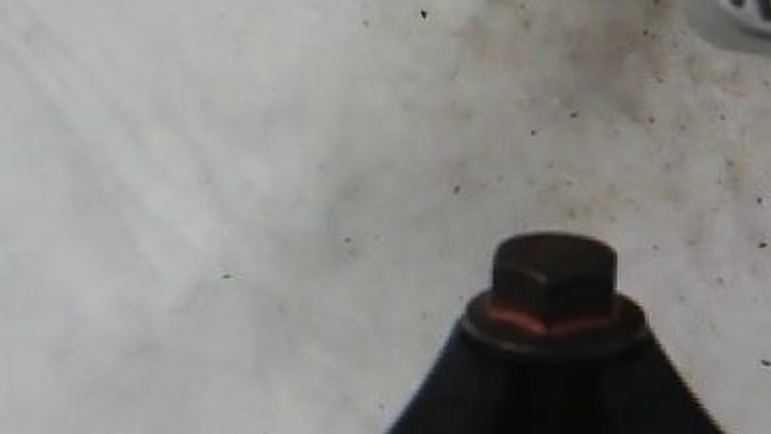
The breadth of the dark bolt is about 0.5in.
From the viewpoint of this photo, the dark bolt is 4.0in away.
